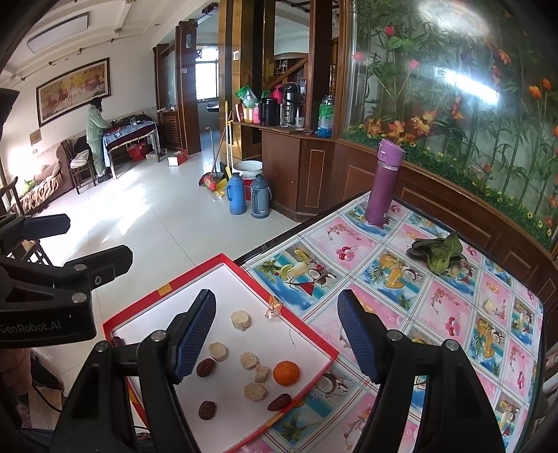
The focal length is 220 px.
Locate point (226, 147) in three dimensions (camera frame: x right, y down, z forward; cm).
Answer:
(-53.0, -92.0, 208.0)

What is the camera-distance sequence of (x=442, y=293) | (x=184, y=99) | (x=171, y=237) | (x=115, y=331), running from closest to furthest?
(x=115, y=331), (x=442, y=293), (x=171, y=237), (x=184, y=99)

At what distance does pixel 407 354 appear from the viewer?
0.199 feet

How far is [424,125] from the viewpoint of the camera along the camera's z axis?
0.911m

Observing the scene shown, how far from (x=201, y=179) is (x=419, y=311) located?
242.8cm

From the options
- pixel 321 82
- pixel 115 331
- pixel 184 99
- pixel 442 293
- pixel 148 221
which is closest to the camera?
pixel 115 331

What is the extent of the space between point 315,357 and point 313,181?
1.457 m

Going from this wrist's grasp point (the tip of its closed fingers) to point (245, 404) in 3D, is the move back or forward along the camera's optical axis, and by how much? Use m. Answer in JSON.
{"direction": "forward", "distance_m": 0.079}

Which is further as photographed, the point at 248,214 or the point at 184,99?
the point at 184,99

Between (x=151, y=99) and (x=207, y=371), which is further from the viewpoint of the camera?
(x=151, y=99)

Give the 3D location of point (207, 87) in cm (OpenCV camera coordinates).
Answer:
(-171.5, -366.4, 419.3)

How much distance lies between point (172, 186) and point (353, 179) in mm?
2025

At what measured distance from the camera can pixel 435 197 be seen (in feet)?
3.340

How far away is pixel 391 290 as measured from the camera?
0.371 metres

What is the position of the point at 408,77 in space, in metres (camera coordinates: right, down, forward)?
(0.786, -0.944, 0.838)

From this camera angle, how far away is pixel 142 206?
1.980m

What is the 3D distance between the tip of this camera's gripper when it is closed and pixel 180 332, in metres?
0.068

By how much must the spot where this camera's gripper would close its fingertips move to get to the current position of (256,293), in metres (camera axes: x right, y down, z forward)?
(-0.035, 0.059, 0.217)

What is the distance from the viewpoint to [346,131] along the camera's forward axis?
4.360 ft

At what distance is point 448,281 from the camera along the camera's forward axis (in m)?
0.377

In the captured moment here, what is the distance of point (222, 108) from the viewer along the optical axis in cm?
187.9

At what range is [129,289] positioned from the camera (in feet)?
3.846

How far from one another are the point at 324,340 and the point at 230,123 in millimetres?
2064

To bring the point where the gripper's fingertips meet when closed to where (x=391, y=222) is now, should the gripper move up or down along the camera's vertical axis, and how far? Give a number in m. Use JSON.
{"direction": "up", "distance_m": 0.073}

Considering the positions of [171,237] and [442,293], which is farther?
[171,237]

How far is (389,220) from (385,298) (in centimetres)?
28.4

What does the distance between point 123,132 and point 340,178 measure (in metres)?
3.227
